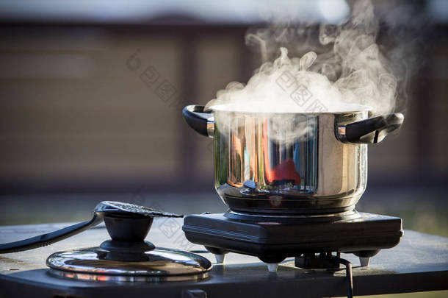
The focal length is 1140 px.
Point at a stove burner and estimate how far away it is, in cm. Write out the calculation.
Pixel: (291, 216)
Opposite edges: (225, 216), (359, 216)
Apparent size = 359 - 225 = 134 px
Actual size ≈ 17.6 cm
Depth = focal length * actual size / apparent size = 1140 * 17.6 / 134 = 149.7 cm
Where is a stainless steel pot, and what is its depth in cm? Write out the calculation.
Pixel: (291, 160)
Opposite edges: (216, 156), (366, 160)
Apparent size = sqrt((366 - 216)^2 + (160 - 156)^2) = 150 px
Actual size ≈ 19.4 cm
Depth = focal length * actual size / apparent size = 1140 * 19.4 / 150 = 147.4 cm
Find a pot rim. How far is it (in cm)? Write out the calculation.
Pixel: (247, 112)
Opposite edges: (208, 109), (371, 109)
Apparent size = 371 - 208 = 163 px
Actual size ≈ 22.1 cm
Depth = focal length * actual size / apparent size = 1140 * 22.1 / 163 = 154.6 cm
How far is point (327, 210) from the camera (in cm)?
150.9
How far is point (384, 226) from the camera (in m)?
1.540
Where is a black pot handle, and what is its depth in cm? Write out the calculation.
Pixel: (369, 129)
Opposite edges: (337, 137), (403, 119)
Apparent size = sqrt((403 - 337)^2 + (137 - 119)^2) = 68 px
Actual size ≈ 8.7 cm
Depth = focal length * actual size / apparent size = 1140 * 8.7 / 68 = 145.9 cm
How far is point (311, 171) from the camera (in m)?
1.461
